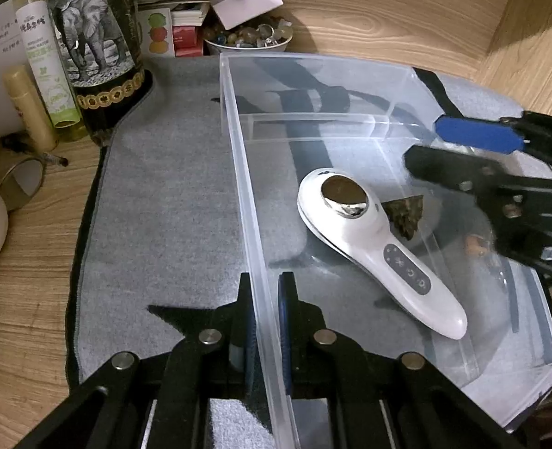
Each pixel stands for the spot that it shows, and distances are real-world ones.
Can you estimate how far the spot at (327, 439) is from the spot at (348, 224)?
12.8 cm
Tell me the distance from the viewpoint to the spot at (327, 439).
12.7 cm
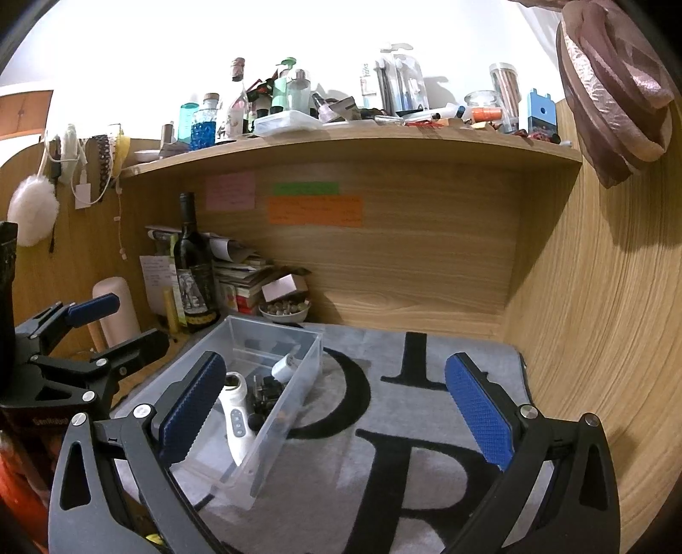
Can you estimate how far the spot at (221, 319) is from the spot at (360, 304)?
28.9 cm
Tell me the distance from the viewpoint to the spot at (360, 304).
56.3 cm
